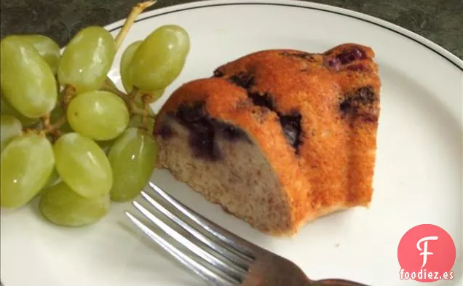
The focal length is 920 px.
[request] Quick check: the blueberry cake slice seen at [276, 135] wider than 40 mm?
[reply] yes
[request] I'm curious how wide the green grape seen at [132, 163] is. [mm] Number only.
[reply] 17
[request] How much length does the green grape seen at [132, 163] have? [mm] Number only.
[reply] 26
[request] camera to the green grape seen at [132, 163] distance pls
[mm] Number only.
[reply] 326
